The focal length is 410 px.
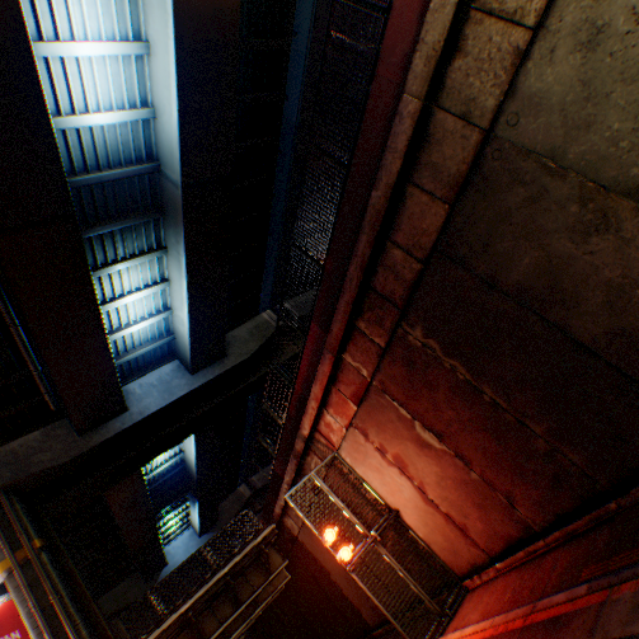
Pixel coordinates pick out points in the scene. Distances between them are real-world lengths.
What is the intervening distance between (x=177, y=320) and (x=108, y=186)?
7109mm

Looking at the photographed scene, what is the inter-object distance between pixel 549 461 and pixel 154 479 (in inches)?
1098

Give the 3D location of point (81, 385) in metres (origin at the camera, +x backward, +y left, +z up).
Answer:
(-15.96, 9.23, -2.58)

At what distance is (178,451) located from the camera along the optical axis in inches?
1120

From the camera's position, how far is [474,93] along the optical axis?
5653 mm

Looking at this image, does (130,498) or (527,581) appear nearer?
(527,581)

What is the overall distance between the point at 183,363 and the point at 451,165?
58.8 ft

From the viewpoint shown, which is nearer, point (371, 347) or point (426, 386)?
point (426, 386)

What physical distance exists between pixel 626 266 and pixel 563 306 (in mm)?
1010

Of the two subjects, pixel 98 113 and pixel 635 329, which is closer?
pixel 635 329

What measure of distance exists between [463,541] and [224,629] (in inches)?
553

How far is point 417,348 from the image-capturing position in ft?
27.7

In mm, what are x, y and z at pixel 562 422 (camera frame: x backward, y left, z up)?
(-6776, -4101, -1742)

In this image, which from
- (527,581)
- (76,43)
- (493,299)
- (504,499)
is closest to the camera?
(493,299)

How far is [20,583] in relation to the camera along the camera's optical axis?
14353 mm

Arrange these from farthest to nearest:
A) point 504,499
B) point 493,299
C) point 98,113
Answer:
point 98,113 > point 504,499 > point 493,299

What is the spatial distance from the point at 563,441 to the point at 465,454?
7.31ft

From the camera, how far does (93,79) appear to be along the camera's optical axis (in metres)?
11.4

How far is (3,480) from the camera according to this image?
52.2 feet

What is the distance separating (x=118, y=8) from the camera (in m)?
10.8

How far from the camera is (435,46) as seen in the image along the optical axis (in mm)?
5618

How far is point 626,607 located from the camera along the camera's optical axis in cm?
462

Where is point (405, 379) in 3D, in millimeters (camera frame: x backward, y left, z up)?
(-9057, -1941, -1344)
